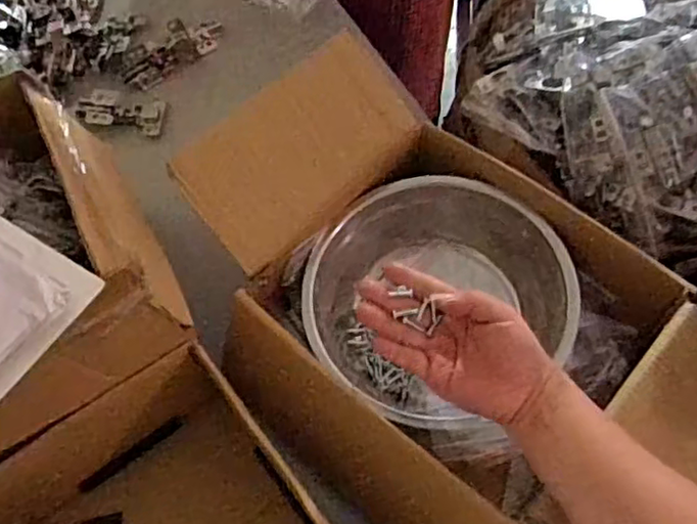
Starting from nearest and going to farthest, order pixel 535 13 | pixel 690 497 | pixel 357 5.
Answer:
1. pixel 690 497
2. pixel 535 13
3. pixel 357 5

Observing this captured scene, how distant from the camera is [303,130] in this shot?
66.9 centimetres

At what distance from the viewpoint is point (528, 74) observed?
2.574ft

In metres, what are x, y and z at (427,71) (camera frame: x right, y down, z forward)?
(0.148, -0.357, 1.268)

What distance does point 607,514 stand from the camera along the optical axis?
0.460 meters

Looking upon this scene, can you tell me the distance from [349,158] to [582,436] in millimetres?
330

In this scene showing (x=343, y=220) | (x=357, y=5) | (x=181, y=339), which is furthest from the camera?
(x=357, y=5)

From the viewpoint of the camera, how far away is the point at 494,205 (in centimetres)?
68.9

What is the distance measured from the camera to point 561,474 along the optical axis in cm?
48.1

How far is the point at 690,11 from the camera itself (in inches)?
30.25

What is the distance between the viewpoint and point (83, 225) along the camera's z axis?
511mm

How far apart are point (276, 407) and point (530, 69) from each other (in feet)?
1.577

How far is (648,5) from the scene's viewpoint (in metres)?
0.762

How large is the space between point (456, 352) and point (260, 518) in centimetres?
25.1

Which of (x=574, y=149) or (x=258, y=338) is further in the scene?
(x=574, y=149)

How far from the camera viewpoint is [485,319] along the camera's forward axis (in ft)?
1.650

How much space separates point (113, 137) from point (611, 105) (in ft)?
1.905

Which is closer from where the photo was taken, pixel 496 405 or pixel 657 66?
pixel 496 405

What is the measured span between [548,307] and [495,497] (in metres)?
0.189

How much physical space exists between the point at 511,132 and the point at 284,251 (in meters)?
0.298

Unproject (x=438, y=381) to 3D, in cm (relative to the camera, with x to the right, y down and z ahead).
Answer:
(6.9, 9.1, 52.0)

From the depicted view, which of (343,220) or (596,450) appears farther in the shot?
(343,220)

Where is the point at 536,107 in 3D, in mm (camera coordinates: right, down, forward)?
(215, -177, 778)
